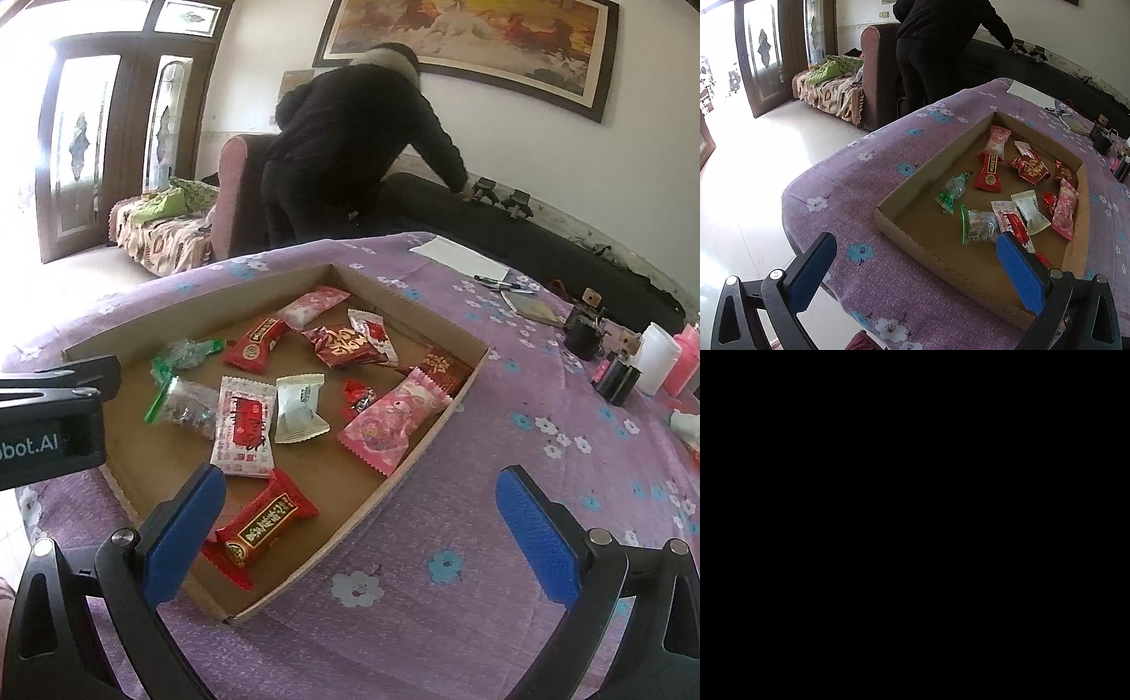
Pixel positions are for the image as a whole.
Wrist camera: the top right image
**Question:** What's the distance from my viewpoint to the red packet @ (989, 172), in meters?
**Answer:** Estimated at 0.231 meters.

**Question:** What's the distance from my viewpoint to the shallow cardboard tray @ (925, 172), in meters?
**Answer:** Estimated at 0.206 meters.

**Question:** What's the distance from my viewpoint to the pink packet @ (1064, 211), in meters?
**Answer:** Estimated at 0.190 meters.

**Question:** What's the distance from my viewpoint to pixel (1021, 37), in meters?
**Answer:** Estimated at 1.163 meters.

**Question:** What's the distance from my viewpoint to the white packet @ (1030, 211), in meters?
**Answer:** Estimated at 0.185 meters.

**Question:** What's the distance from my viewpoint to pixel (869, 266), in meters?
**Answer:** Estimated at 0.149 meters.

